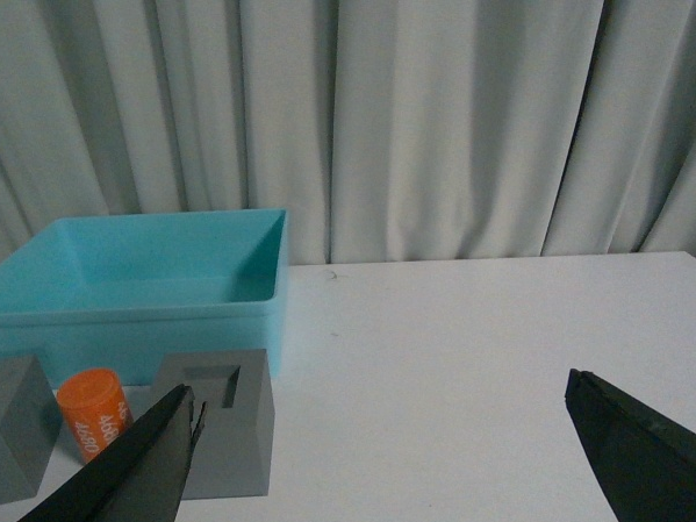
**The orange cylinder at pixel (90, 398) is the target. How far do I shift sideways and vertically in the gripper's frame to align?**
left 190 mm and down 184 mm

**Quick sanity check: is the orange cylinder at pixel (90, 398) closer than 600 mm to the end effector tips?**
yes

